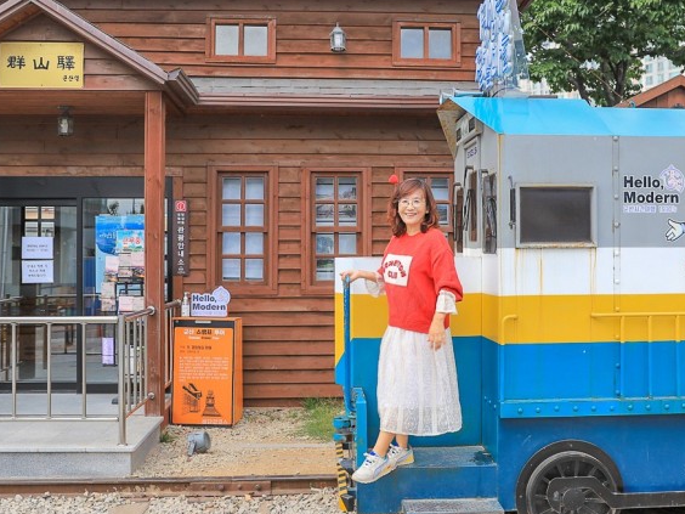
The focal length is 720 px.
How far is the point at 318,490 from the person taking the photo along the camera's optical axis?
5800mm

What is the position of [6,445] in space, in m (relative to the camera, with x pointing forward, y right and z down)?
(5.96, -2.63, 1.47)

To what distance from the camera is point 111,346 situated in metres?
8.02

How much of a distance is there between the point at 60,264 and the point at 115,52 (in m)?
2.70

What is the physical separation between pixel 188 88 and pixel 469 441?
4495 millimetres

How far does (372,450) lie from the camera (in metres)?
4.49

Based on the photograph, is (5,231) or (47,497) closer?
(47,497)

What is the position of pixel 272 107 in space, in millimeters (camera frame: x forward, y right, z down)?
(7881, -752, -1630)

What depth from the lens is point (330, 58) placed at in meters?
8.34

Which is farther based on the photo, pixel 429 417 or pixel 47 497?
pixel 47 497

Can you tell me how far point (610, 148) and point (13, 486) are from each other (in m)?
5.09

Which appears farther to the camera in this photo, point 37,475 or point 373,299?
point 37,475

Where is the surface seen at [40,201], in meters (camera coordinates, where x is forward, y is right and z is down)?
(8.21, -3.30, -0.62)

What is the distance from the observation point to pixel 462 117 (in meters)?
5.28

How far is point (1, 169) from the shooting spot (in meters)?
8.18

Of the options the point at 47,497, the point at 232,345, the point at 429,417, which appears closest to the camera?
the point at 429,417

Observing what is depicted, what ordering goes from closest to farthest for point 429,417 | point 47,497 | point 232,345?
point 429,417
point 47,497
point 232,345

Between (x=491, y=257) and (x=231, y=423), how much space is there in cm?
390

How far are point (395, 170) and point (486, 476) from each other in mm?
4404

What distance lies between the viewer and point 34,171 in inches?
322

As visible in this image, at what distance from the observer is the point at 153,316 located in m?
6.88

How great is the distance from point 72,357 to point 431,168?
454cm

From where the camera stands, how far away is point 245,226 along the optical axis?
8305 mm
